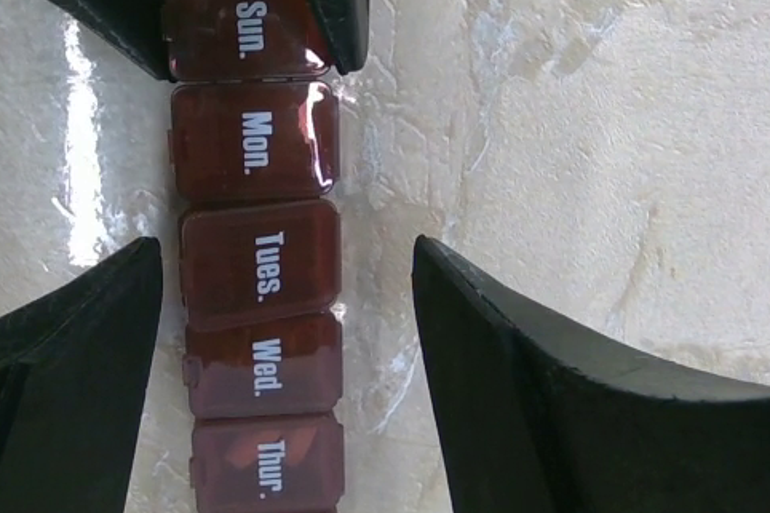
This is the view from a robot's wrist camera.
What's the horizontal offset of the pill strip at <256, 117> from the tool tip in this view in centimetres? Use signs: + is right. -0.7
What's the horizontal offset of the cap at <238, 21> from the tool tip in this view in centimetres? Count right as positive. -1.1
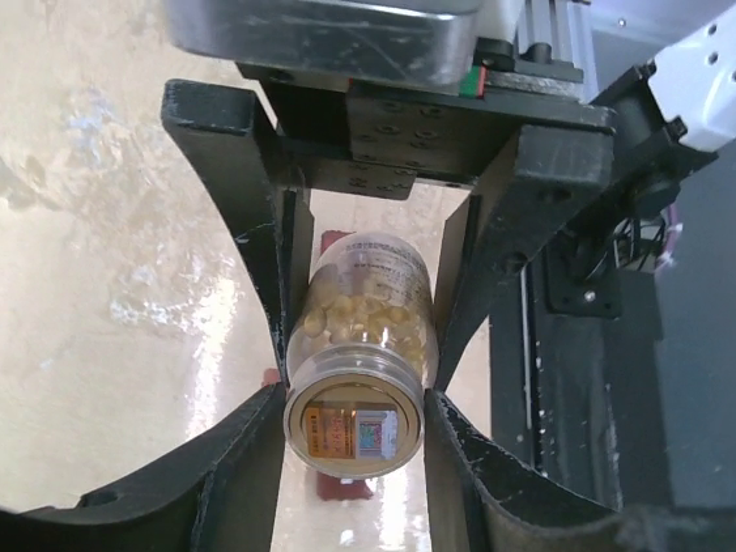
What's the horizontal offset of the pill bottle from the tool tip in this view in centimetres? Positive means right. +0.3
